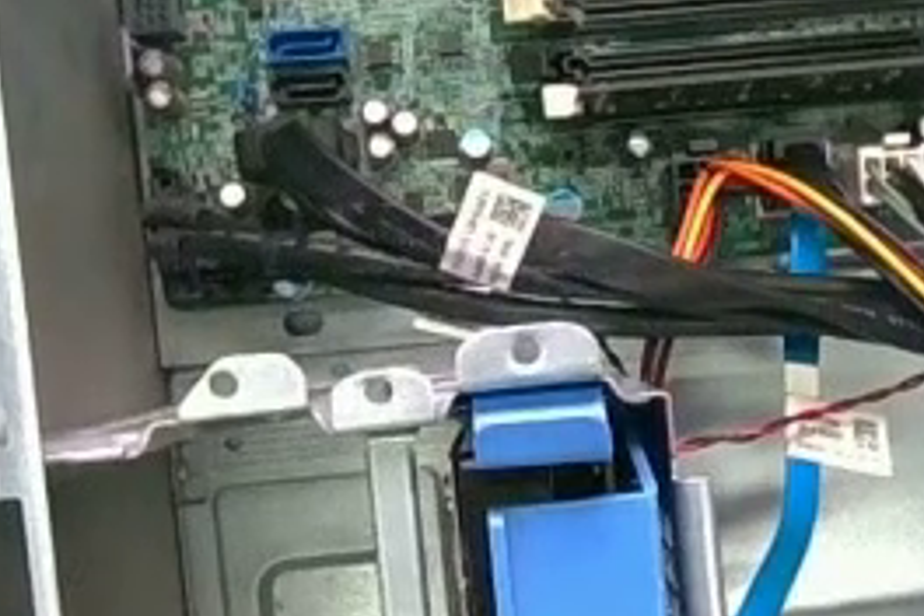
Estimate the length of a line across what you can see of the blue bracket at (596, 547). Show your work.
Physical size: about 2.1 cm
Edge pixels: (492, 559), (662, 540)
Apparent size = sqrt((662 - 492)^2 + (559 - 540)^2) = 171 px
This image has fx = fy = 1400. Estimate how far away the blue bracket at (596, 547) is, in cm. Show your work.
Depth = focal length * physical size / apparent size = 1400 * 2.1 / 171 = 17.2 cm
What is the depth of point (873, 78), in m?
0.298
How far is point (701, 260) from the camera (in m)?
0.271
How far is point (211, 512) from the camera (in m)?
0.319
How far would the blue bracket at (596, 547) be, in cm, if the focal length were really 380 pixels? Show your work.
Depth = focal length * physical size / apparent size = 380 * 2.1 / 171 = 4.7 cm
